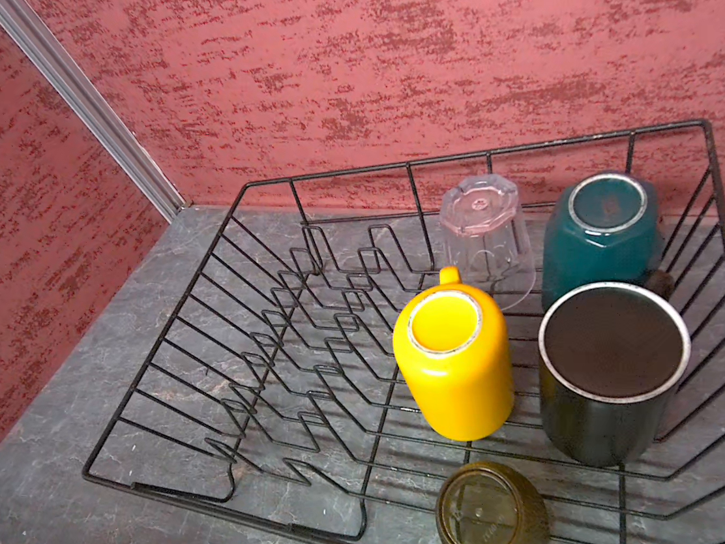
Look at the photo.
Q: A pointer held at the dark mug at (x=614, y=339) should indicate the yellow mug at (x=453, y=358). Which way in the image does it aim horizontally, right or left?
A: left
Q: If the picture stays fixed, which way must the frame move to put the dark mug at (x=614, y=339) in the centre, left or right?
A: right
